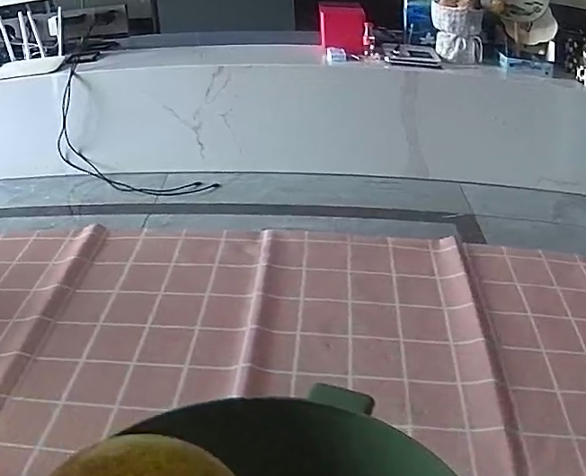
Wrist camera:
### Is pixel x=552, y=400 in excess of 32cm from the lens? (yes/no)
yes

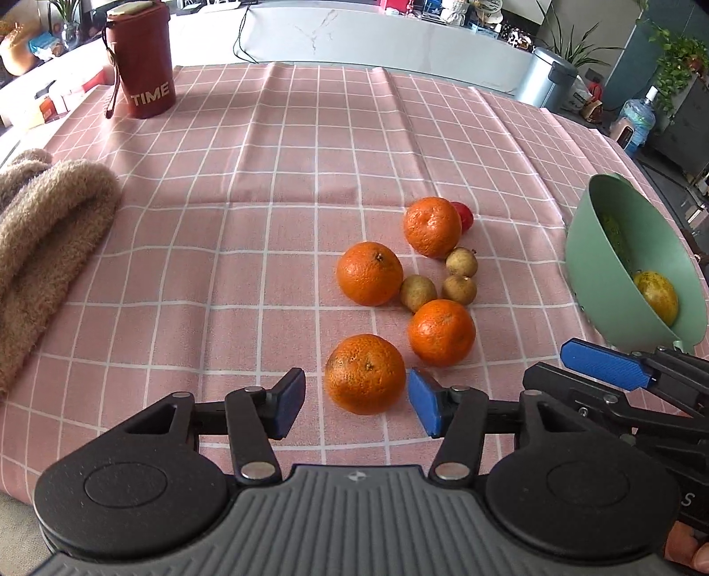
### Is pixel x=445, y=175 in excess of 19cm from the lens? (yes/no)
yes

